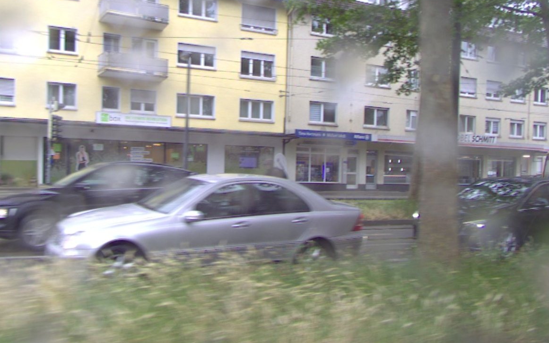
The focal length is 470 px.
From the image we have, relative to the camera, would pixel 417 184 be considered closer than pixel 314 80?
Yes

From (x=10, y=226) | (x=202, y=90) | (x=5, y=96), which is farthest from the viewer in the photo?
(x=202, y=90)

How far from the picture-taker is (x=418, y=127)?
5.36 meters

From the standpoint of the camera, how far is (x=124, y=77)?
24456mm

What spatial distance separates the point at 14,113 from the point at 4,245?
55.8ft

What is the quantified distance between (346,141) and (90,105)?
17.0 metres

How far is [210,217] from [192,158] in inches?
1049

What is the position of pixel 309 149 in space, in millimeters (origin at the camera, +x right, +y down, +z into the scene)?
(2239, -1412, 31057)

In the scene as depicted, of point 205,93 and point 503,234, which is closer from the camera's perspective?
point 503,234

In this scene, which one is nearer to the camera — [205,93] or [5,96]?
[5,96]

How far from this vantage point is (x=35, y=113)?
22168 mm

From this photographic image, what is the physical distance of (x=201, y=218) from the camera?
5.72 meters

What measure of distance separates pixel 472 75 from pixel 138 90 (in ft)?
86.5

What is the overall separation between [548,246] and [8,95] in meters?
22.9

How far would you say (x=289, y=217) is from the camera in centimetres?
631

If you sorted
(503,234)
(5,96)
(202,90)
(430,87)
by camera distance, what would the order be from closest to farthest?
1. (430,87)
2. (503,234)
3. (5,96)
4. (202,90)

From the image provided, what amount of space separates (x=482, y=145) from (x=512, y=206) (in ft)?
104

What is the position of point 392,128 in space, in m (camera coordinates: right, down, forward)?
(8.17, -2.91, 34.39)

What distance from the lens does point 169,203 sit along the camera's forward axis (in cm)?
594

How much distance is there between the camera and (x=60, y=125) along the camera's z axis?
75.0ft

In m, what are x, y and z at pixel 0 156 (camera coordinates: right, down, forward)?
(-13.54, -0.73, 21.42)

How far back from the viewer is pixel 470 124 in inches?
1516

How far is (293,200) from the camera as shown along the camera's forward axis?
6738 mm
